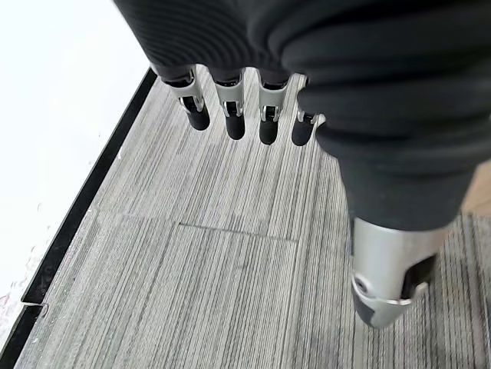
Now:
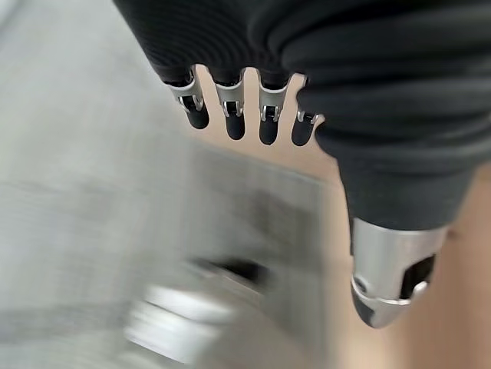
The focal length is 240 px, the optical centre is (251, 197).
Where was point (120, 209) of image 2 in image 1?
[211, 238]
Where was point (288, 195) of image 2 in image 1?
[444, 245]
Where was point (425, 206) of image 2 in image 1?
on the gripper
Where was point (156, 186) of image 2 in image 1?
[252, 214]
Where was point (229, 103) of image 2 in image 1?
on the gripper
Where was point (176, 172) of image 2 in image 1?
[276, 199]
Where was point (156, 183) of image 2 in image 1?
[253, 211]
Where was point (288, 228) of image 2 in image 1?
[449, 300]
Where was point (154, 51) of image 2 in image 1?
on the gripper
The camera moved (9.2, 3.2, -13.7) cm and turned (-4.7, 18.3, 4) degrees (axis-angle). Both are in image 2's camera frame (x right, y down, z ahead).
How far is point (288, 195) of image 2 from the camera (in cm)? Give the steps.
In image 1: (444, 245)
Lens distortion: small
Without the rotation = (444, 245) rotated by (4.7, -18.3, -4) degrees = (341, 210)
Disparity in x = 341 - 288 = 53 px
Pixels from centre = 341 - 251 = 90 px
Depth = (focal length * move right - pixels from centre * move ahead) / disparity = (240 * 9.2 - 90 * (-13.7)) / 53 = (2208 - (-1233)) / 53 = 3441 / 53 = 64.9 cm
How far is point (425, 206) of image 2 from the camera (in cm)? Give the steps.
In image 1: it moves with the camera, so can't triangulate
Estimated depth: about 5.1 cm
